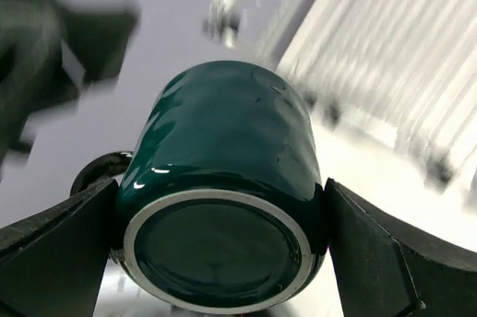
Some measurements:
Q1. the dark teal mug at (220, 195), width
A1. 7.2 centimetres

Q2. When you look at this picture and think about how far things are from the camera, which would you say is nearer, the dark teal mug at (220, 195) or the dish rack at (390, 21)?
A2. the dark teal mug

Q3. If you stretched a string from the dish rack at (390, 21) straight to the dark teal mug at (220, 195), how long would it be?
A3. 56.8 centimetres

